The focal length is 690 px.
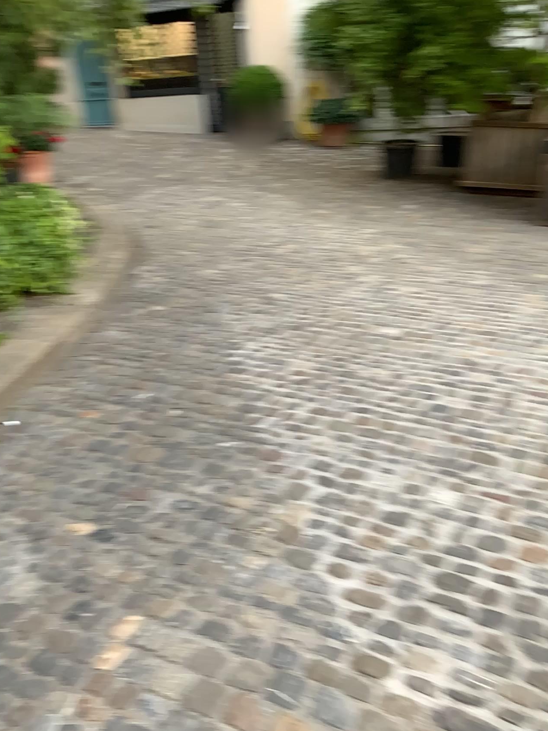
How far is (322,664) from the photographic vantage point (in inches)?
72.7

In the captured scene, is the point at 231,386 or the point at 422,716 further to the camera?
the point at 231,386

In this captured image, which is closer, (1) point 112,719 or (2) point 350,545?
(1) point 112,719

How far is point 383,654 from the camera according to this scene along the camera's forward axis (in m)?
1.87

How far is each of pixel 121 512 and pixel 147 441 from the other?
521 millimetres

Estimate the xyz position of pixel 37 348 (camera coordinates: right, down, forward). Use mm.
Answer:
(-1332, -99, 3897)

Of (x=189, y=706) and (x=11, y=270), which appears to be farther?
(x=11, y=270)

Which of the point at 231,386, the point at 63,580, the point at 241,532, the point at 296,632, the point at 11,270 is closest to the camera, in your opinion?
the point at 296,632

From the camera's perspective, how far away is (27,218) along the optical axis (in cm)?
445

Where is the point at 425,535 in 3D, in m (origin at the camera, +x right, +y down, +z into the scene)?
(0.51, 0.57, 2.33)

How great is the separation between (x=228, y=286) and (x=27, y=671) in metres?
3.31

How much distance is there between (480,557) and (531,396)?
125 cm

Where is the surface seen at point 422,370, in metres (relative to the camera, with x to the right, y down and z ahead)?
(0.76, 0.03, 3.51)

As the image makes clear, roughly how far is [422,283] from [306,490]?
8.53 ft

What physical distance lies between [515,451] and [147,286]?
301 cm

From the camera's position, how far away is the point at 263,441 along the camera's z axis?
2.95m

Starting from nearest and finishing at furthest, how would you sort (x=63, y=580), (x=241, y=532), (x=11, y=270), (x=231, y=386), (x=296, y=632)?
(x=296, y=632)
(x=63, y=580)
(x=241, y=532)
(x=231, y=386)
(x=11, y=270)

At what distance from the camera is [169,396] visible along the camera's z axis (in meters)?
3.42

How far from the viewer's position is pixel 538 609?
200 centimetres

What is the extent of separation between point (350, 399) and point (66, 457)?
4.29 feet

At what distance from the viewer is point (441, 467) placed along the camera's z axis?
2.70 meters

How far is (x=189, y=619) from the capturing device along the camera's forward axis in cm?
202

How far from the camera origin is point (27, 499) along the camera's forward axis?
270 cm
